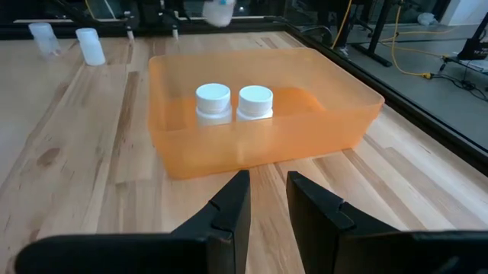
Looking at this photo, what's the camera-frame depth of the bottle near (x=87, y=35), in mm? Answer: Close to 439 millimeters.
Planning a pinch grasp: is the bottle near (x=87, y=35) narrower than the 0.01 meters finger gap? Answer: No.
